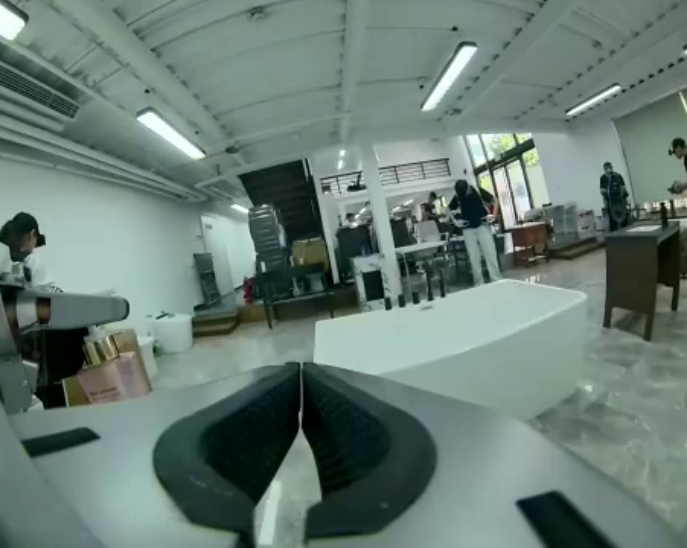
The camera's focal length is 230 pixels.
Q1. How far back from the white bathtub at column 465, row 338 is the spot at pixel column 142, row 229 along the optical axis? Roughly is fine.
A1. Around 1.7 meters deeper.

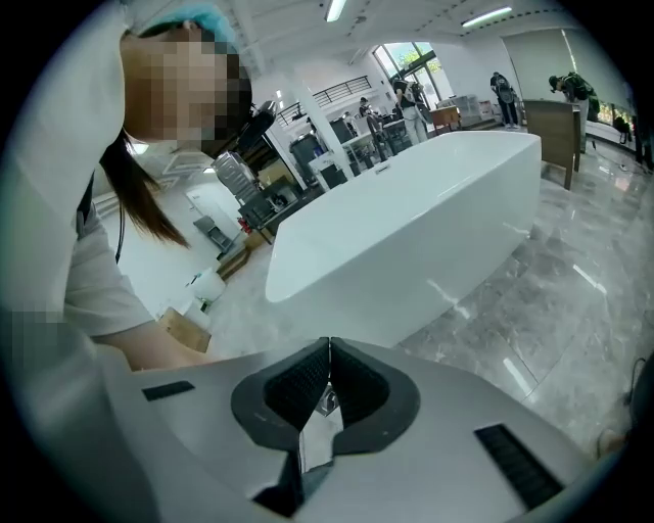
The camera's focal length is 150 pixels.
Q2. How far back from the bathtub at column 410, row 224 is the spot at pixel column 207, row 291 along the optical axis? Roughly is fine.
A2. Around 2.0 meters deeper.

